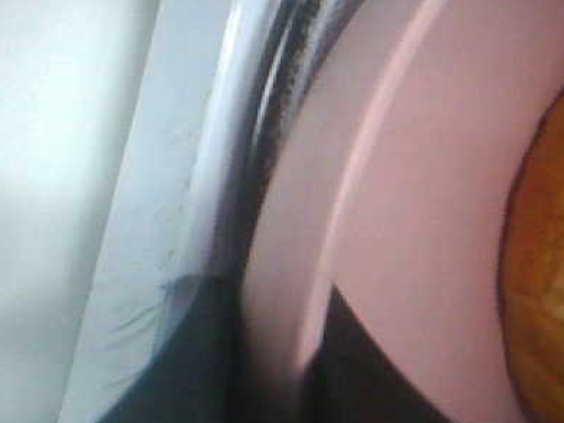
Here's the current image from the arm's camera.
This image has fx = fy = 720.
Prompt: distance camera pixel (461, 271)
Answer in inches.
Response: 6.4 in, roughly.

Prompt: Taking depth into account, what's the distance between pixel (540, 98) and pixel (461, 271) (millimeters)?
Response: ~44 mm

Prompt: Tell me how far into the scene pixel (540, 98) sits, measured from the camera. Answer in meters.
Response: Roughly 0.167 m.

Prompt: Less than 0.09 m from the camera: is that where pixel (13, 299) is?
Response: no

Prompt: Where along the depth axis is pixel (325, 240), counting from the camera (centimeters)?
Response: 9.0 cm from the camera.

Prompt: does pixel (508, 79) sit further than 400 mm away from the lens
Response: no

